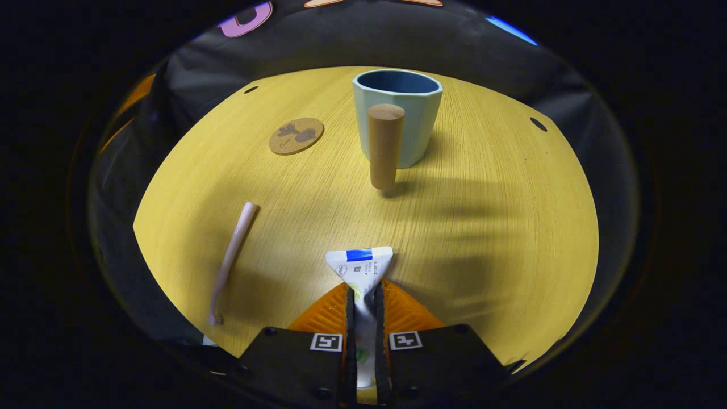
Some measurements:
Please tell me whether the spot at 350,285 or the spot at 288,171 is farther from the camera.
=> The spot at 288,171.
Tell me the depth offset from the spot at 379,96 to the spot at 448,228. Round it.
=> About 0.05 metres.
What's the camera depth reading for the spot at 452,309? Round it.
=> About 0.13 metres.
What's the depth to the spot at 363,298? Round it.
=> About 0.11 metres.
